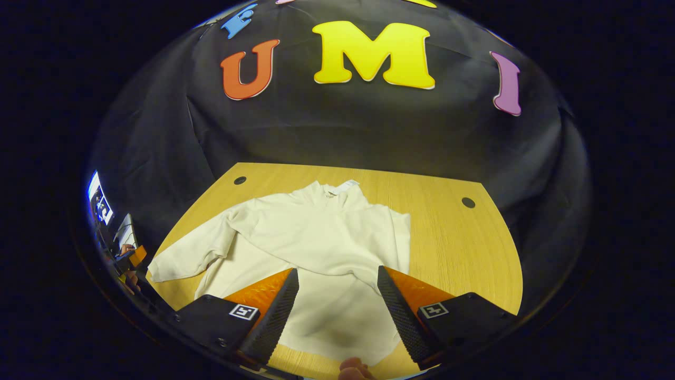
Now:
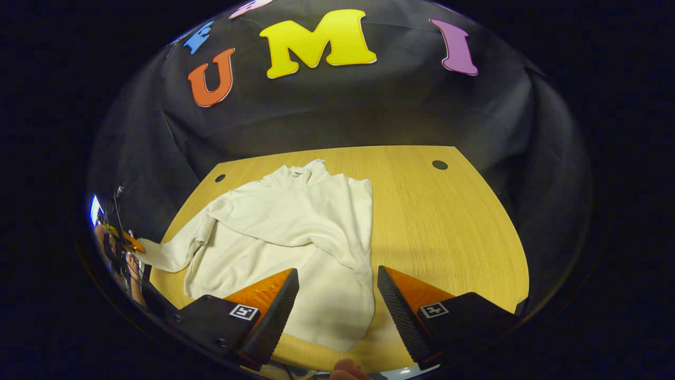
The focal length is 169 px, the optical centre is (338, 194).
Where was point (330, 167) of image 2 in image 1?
[365, 191]
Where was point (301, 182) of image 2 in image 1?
[336, 205]
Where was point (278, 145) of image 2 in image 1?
[309, 156]
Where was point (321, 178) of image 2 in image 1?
[359, 205]
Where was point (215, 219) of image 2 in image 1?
[235, 231]
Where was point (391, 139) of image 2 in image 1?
[425, 168]
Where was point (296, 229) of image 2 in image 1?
[334, 259]
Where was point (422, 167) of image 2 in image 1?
[453, 202]
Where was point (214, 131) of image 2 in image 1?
[240, 128]
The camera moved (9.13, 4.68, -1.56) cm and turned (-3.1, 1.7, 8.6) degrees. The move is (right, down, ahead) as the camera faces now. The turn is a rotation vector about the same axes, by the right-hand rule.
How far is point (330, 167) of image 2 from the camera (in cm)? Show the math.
Same point in image 1: (365, 191)
Lens distortion: small
Corrected for the turn = (365, 191) rotated by (3.1, -1.7, -8.6) degrees = (359, 178)
Disparity in x = 359 - 330 = 29 px
Pixels from centre = 359 - 338 = 21 px
Depth = (focal length × move right - pixels from centre × move ahead) / disparity = (169 × 9.13 - 21 × (-1.56)) / 29 = (1542.97 - (-32.76)) / 29 = 1575.73 / 29 = 54.3 cm
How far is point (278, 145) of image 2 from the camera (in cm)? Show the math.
Same point in image 1: (309, 156)
Lens distortion: too large to triangulate
Depth ≈ 65.1 cm
